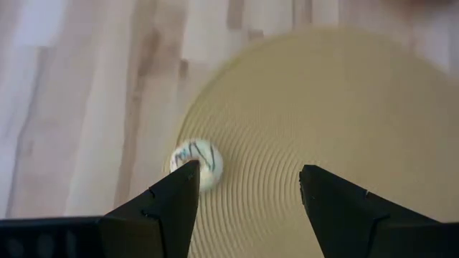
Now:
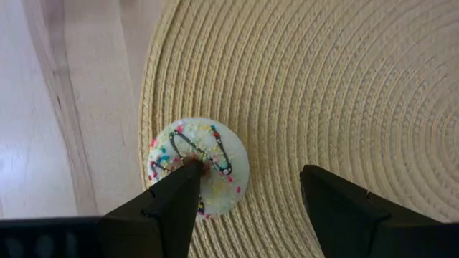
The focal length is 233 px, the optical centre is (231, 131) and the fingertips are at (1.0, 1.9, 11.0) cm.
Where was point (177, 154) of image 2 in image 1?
[191, 154]
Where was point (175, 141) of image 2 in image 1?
[191, 147]
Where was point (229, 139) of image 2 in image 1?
[217, 153]
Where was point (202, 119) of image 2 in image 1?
[206, 141]
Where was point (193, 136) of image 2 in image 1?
[200, 147]
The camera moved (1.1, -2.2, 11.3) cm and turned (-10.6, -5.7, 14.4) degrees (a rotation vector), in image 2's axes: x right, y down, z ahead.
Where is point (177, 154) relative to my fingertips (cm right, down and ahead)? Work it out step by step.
Same point in image 1: (191, 154)
Lens distortion: small
Corrected for the turn = (191, 154) rotated by (10.6, 5.7, -14.4) degrees = (216, 117)
Disparity in x = 216 - 177 = 39 px
Pixels from centre = 216 - 231 = -15 px
Depth = (focal length * move right - pixels from centre * move ahead) / disparity = (233 * 1.1 - (-15) * 11.3) / 39 = (256.3 - (-169.5)) / 39 = 425.8 / 39 = 10.9 cm
Right of the camera = (x - centre x) * depth / focal length = (177 - 231) * 10.9 / 233 = -2.5 cm
Down from the camera = (y - centre y) * depth / focal length = (154 - 131) * 10.9 / 233 = 1.1 cm
Offset = (right, down, depth) - fingertips = (-2.5, 1.1, 10.9) - (1.0, 1.9, 11.0) = (-3.5, -0.8, -0.1) cm
Would closing now pinch that exact spot? maybe
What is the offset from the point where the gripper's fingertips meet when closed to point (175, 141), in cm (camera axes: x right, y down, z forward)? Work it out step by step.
Same point in image 1: (191, 147)
Lens distortion: small
Corrected for the turn = (191, 147) rotated by (10.6, 5.7, -14.4) degrees = (214, 111)
Disparity in x = 214 - 175 = 39 px
Pixels from centre = 214 - 231 = -17 px
Depth = (focal length * move right - pixels from centre * move ahead) / disparity = (233 * 1.1 - (-17) * 11.3) / 39 = (256.3 - (-192.1)) / 39 = 448.4 / 39 = 11.5 cm
Right of the camera = (x - centre x) * depth / focal length = (175 - 231) * 11.5 / 233 = -2.8 cm
Down from the camera = (y - centre y) * depth / focal length = (141 - 131) * 11.5 / 233 = 0.5 cm
Offset = (right, down, depth) - fingertips = (-2.8, 0.5, 11.5) - (1.0, 1.9, 11.0) = (-3.8, -1.4, 0.5) cm
Would closing now pinch that exact spot? maybe
